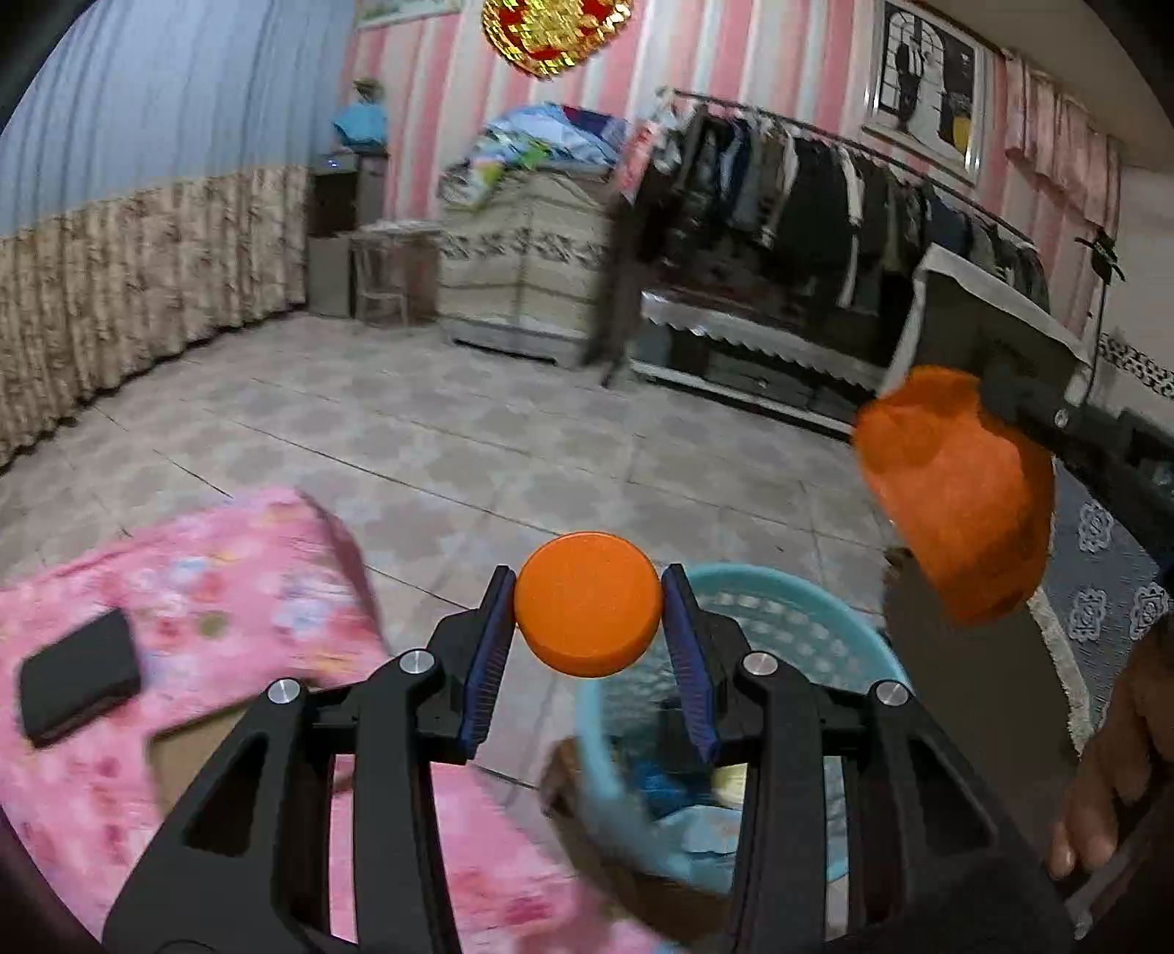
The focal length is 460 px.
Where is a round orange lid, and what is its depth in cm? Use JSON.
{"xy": [588, 602], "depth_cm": 11.0}
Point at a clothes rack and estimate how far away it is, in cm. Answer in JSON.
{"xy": [844, 191], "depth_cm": 129.1}
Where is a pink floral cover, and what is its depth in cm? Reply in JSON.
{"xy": [221, 588], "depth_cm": 24.7}
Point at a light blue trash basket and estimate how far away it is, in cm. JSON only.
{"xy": [822, 610], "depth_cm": 31.5}
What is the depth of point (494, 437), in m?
1.414
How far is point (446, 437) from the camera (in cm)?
136.7
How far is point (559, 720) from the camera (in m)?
0.680
